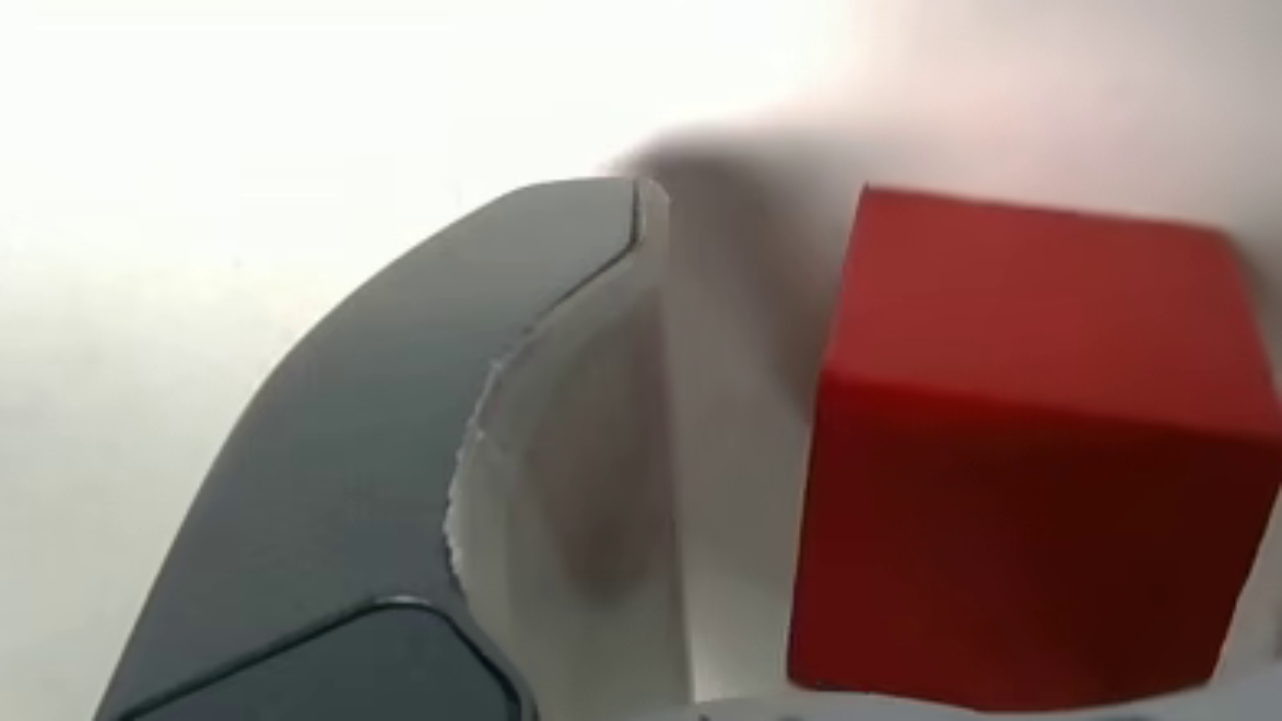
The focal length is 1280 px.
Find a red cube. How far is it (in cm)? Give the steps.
Pixel: (1037, 444)
Opposite edges: (814, 434), (1277, 489)
Size in pixels = sqrt((1277 - 814)**2 + (489 - 434)**2) = 466 px
True size ~ 4.0 cm
Depth = focal length * true size / size in pixels = 1280 * 4.0 / 466 = 11.0 cm
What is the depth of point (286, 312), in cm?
17.5
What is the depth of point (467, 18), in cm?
14.7
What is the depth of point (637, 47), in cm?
14.4
